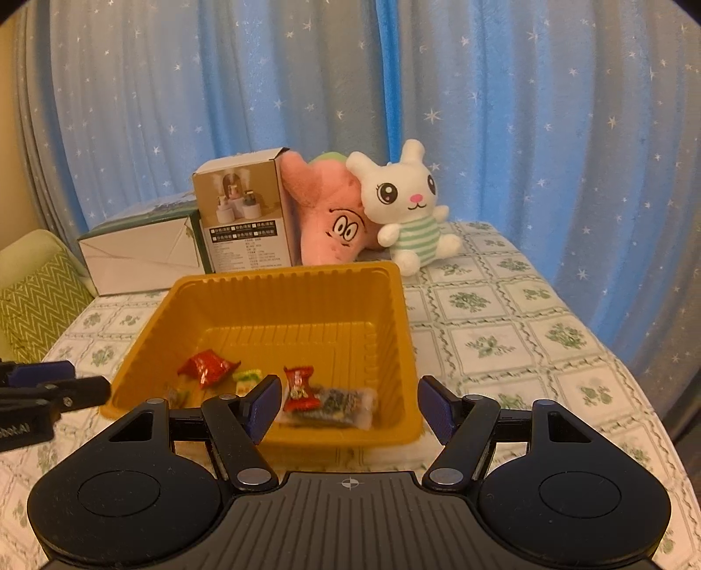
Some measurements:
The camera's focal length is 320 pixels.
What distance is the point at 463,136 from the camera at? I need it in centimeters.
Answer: Approximately 54.1 cm
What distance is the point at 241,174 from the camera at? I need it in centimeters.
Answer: Approximately 42.3 cm
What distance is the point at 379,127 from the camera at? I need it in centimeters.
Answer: Approximately 56.1 cm
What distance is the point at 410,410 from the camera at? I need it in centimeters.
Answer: Approximately 21.3 cm
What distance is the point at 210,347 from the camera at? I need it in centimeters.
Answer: Approximately 36.9 cm
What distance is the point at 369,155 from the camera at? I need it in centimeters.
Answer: Approximately 59.2 cm
